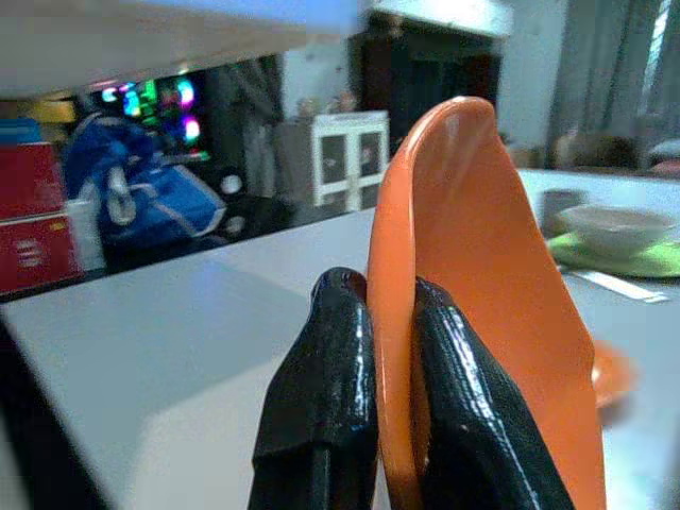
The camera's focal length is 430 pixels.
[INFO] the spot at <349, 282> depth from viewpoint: 0.081 m.
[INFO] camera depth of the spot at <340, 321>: 0.070 m.
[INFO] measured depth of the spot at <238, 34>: 0.225 m.
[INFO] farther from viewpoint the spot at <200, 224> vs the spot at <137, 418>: The spot at <200, 224>.
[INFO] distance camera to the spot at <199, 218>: 0.890 m.
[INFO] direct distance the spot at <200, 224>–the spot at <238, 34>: 0.714 m.
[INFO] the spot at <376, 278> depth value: 0.078 m.
